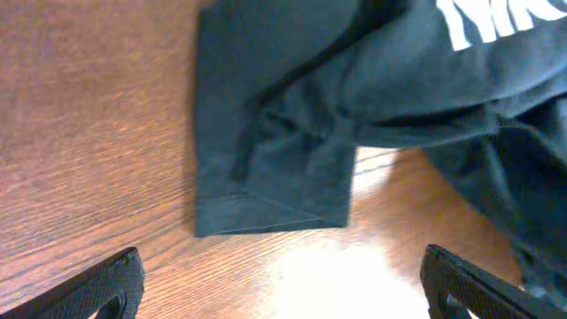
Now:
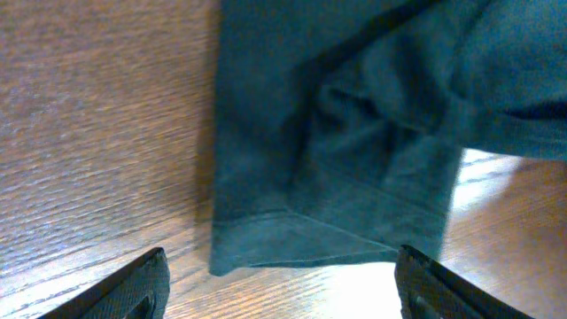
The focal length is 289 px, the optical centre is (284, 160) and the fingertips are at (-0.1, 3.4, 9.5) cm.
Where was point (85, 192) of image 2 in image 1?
[109, 185]
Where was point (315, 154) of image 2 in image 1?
[260, 154]
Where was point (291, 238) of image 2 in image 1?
[249, 213]
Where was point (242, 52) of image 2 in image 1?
[210, 92]
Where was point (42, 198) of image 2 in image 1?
[80, 190]
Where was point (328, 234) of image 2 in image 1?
[274, 209]
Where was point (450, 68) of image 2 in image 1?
[336, 99]
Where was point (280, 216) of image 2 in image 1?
[240, 197]
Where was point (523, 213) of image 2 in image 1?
[403, 192]
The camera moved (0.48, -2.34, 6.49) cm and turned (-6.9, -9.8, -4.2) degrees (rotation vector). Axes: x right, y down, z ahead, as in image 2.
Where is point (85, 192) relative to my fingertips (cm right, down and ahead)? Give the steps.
Match in image 1: (109, 185)
Lens distortion: small
Without the rotation = (109, 185) rotated by (6.9, 9.8, 4.2) degrees = (171, 139)
Disparity in x = 171 − 85 = 86 px
Pixels from centre = 171 − 284 = -113 px
Depth = (focal length × move right − pixels from centre × move ahead) ÷ disparity = (289 × 0.48 − (-113) × 6.49) ÷ 86 = (138.72 − (-733.37)) ÷ 86 = 872.09 ÷ 86 = 10.1 cm
Right of the camera = (x − centre x) × depth ÷ focal length = (85 − 284) × 10.1 ÷ 289 = -7.0 cm
Down from the camera = (y − centre y) × depth ÷ focal length = (192 − 160) × 10.1 ÷ 289 = 1.1 cm
From the fingertips = (right, down, depth) − fingertips = (-7.0, 1.1, 10.1) − (-0.1, 3.4, 9.5) = (-6.9, -2.3, 0.6) cm
Between the fingers? no
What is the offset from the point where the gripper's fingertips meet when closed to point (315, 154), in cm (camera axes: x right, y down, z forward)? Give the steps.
Match in image 1: (260, 154)
Lens distortion: small
Without the rotation = (260, 154) rotated by (6.9, 9.8, 4.2) degrees = (311, 119)
Disparity in y = 119 − 154 = -35 px
Pixels from centre = 119 − 160 = -41 px
Depth = (focal length × move down − pixels from centre × move ahead) ÷ disparity = (289 × (-2.34) − (-41) × 6.49) ÷ (-35) = (-676.26 − (-266.09)) ÷ (-35) = -410.17 ÷ (-35) = 11.7 cm
Right of the camera = (x − centre x) × depth ÷ focal length = (315 − 284) × 11.7 ÷ 289 = 1.3 cm
Down from the camera = (y − centre y) × depth ÷ focal length = (154 − 160) × 11.7 ÷ 289 = -0.2 cm
From the fingertips = (right, down, depth) − fingertips = (1.3, -0.2, 11.7) − (-0.1, 3.4, 9.5) = (1.4, -3.6, 2.2) cm
Between the fingers? no
